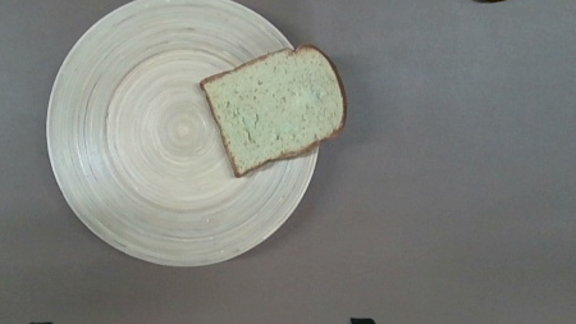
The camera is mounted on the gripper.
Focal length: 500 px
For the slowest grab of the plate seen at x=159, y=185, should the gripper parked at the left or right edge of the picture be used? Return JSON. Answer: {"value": "right"}
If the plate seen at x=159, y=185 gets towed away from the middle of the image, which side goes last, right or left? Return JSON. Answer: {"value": "right"}
